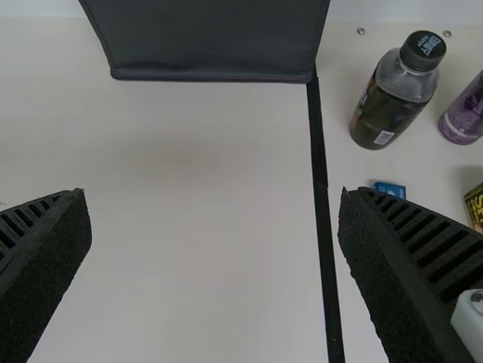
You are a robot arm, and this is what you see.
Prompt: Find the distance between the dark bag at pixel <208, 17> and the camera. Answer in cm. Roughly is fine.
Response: 44 centimetres.

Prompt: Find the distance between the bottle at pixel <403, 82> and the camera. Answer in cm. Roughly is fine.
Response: 38 centimetres.

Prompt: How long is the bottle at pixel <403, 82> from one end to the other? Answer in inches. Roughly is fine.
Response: 6 inches.

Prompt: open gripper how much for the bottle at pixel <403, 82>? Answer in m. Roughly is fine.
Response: 0.07 metres.

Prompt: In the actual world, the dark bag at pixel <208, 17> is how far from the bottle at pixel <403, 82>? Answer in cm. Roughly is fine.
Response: 24 centimetres.

